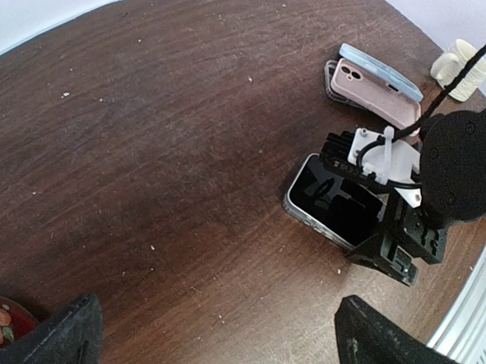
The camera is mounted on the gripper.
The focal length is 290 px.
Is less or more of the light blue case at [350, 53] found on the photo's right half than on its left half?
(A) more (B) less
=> (A) more
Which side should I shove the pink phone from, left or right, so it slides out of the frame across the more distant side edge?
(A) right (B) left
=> (A) right
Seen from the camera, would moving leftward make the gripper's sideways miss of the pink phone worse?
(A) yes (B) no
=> (A) yes
